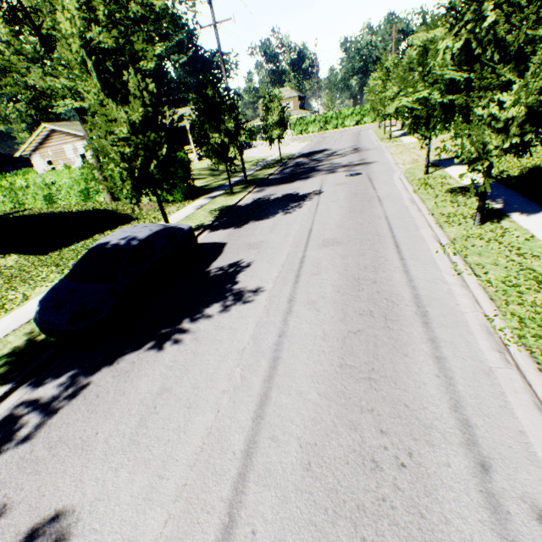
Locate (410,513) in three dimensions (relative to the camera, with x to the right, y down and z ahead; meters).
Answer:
(1.45, 2.53, 2.82)

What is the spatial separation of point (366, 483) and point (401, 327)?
2.81 m

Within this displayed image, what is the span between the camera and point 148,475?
3557 millimetres

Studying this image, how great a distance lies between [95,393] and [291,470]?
12.5 feet

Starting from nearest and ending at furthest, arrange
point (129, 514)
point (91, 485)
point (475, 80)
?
point (129, 514), point (91, 485), point (475, 80)

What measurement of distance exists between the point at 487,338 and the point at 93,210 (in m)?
20.1

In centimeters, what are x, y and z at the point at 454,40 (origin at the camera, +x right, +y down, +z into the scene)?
(391, -492, 578)

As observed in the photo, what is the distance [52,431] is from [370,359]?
17.5 feet

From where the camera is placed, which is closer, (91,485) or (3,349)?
(91,485)

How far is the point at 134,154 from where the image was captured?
9.21 m

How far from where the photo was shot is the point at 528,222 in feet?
25.2

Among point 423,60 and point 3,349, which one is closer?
point 3,349

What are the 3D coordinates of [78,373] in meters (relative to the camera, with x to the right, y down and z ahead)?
(-3.89, 2.08, 5.47)

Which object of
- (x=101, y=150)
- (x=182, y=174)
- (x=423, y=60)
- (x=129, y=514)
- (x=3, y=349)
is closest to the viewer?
(x=129, y=514)

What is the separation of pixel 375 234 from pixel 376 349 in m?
5.14

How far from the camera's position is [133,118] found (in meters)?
8.79

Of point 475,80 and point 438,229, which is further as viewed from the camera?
point 438,229

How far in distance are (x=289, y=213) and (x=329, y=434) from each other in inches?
389

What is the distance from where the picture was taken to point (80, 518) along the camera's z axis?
326 centimetres

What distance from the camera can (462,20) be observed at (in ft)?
18.8

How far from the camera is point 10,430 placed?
4543 mm

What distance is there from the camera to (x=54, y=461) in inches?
155

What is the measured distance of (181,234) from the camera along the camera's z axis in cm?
873
